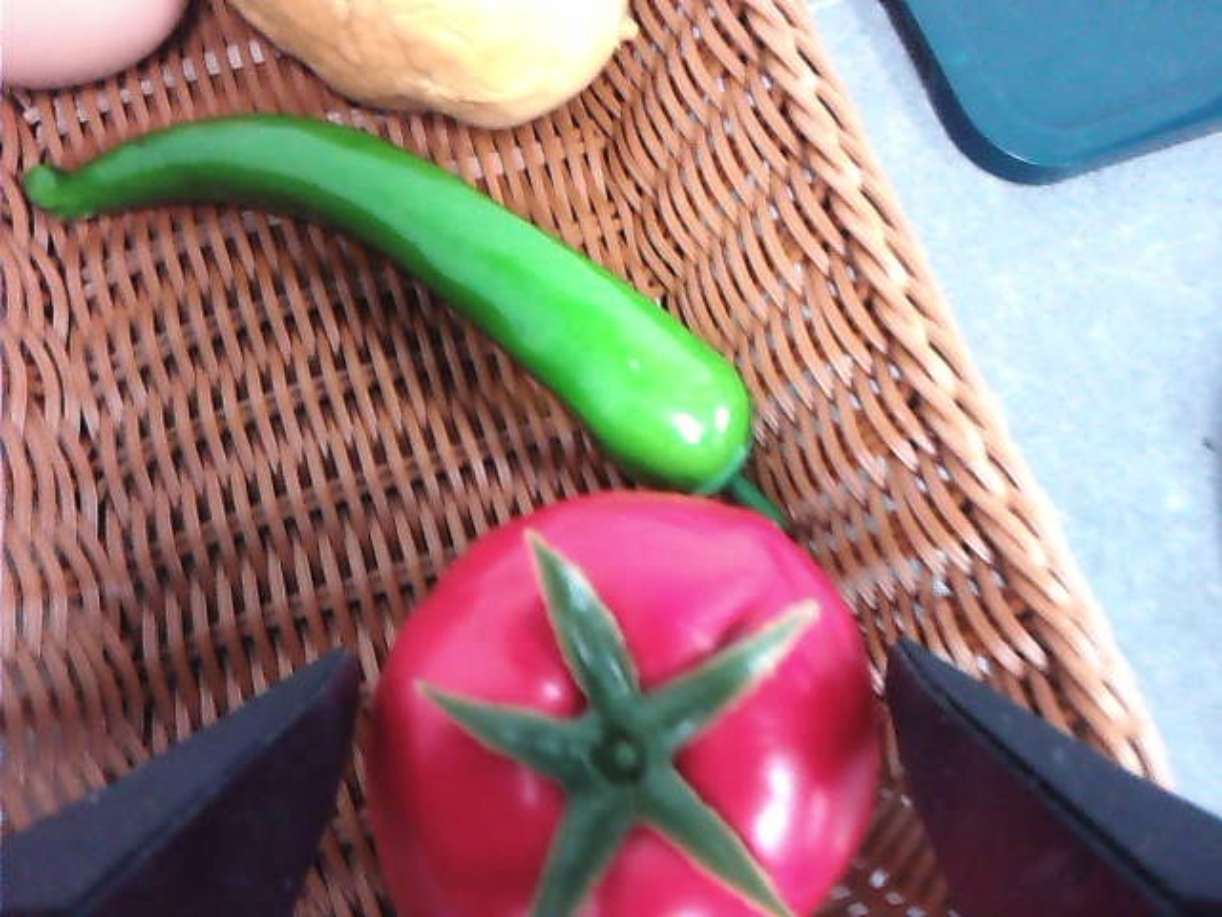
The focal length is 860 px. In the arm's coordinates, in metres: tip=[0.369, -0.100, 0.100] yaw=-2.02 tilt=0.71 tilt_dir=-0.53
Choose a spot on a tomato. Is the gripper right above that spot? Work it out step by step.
Tomato: pixel (623, 715)
Going straight down, the gripper lands at: (632, 667)
Offset right in the image ~ -0.002 m
Offset up in the image ~ -0.007 m
Image right, in the arm's axes = (cos(yaw), sin(yaw)) = (cos(-2.02), sin(-2.02)) = (-0.434, -0.901)
Image up, in the arm's axes = (-sin(yaw), cos(yaw)) = (0.901, -0.434)
Move = offset right * image right + offset up * image up = -0.002 * (-0.434, -0.901) + (-0.007) * (0.901, -0.434) = (-0.005, 0.005) m
Target = tip + move = (0.369, -0.100) + (-0.005, 0.005) = (0.364, -0.095) m
Distance to move = sqrt((-0.005)**2 + 0.005**2) = 0.007 m
Lined up (within 0.02 m)? 0.007 < 0.02, so yes
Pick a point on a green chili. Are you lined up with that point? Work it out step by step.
Green chili: pixel (438, 266)
Going straight down, the gripper lands at: (632, 667)
Offset right in the image ~ -0.037 m
Offset up in the image ~ 0.083 m
Image right, in the arm's axes = (cos(yaw), sin(yaw)) = (cos(-2.02), sin(-2.02)) = (-0.434, -0.901)
Image up, in the arm's axes = (-sin(yaw), cos(yaw)) = (0.901, -0.434)
Move = offset right * image right + offset up * image up = -0.037 * (-0.434, -0.901) + 0.083 * (0.901, -0.434) = (0.091, -0.003) m
Target = tip + move = (0.369, -0.100) + (0.091, -0.003) = (0.460, -0.103) m
Distance to move = sqrt(0.091**2 + (-0.003)**2) = 0.091 m
Lined up (within 0.02 m)? 0.091 >= 0.02, so no
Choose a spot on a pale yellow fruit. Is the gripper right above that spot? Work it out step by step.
Pale yellow fruit: pixel (438, 48)
Going straight down, the gripper lands at: (632, 667)
Offset right in the image ~ -0.038 m
Offset up in the image ~ 0.122 m
Image right, in the arm's axes = (cos(yaw), sin(yaw)) = (cos(-2.02), sin(-2.02)) = (-0.434, -0.901)
Image up, in the arm's axes = (-sin(yaw), cos(yaw)) = (0.901, -0.434)
Move = offset right * image right + offset up * image up = -0.038 * (-0.434, -0.901) + 0.122 * (0.901, -0.434) = (0.126, -0.019) m
Target = tip + move = (0.369, -0.100) + (0.126, -0.019) = (0.495, -0.119) m
Distance to move = sqrt(0.126**2 + (-0.019)**2) = 0.127 m
Lined up (within 0.02 m)? 0.127 >= 0.02, so no
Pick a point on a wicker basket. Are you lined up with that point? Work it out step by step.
Wicker basket: pixel (231, 478)
Going straight down, the gripper lands at: (632, 667)
Offset right in the image ~ -0.082 m
Offset up in the image ~ 0.046 m
Image right, in the arm's axes = (cos(yaw), sin(yaw)) = (cos(-2.02), sin(-2.02)) = (-0.434, -0.901)
Image up, in the arm's axes = (-sin(yaw), cos(yaw)) = (0.901, -0.434)
Move = offset right * image right + offset up * image up = -0.082 * (-0.434, -0.901) + 0.046 * (0.901, -0.434) = (0.077, 0.054) m
Target = tip + move = (0.369, -0.100) + (0.077, 0.054) = (0.446, -0.046) m
Distance to move = sqrt(0.077**2 + 0.054**2) = 0.094 m
Lined up (within 0.02 m)? 0.094 >= 0.02, so no
